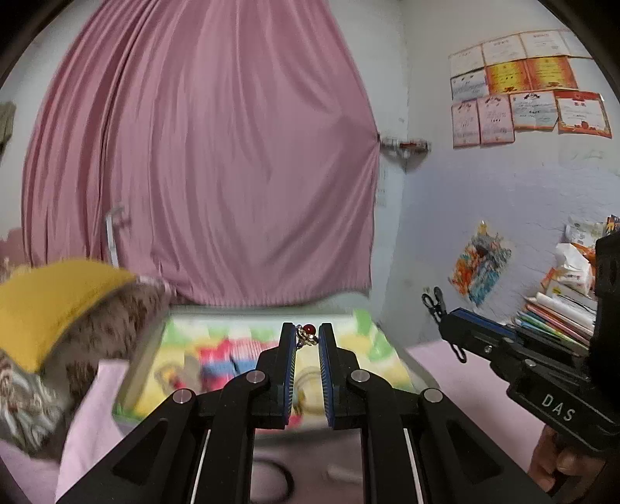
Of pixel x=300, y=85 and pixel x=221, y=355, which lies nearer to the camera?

pixel x=221, y=355

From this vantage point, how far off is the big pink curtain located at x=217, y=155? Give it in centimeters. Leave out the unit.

106.7

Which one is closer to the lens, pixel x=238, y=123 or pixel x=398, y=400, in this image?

pixel x=398, y=400

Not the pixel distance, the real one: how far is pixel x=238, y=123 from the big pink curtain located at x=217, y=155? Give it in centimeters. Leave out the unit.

20.3

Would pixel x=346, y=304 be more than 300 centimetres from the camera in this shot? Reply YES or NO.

NO.

